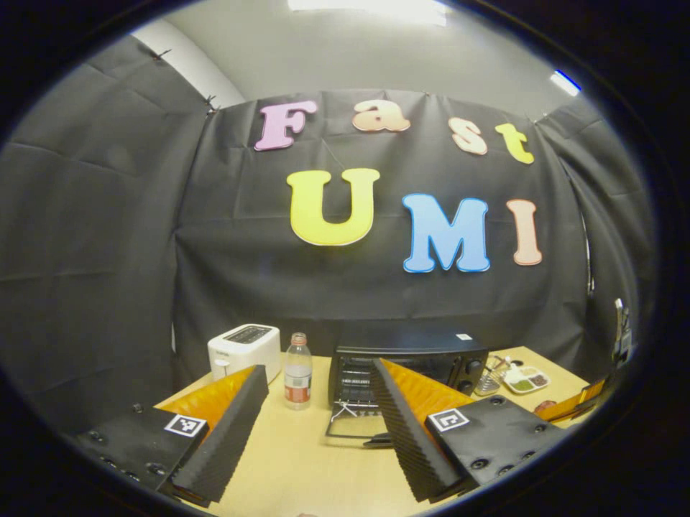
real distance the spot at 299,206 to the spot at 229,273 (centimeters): 39.3
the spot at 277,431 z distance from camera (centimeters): 33.8
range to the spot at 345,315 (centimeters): 78.9
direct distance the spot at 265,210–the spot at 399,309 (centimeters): 65.1
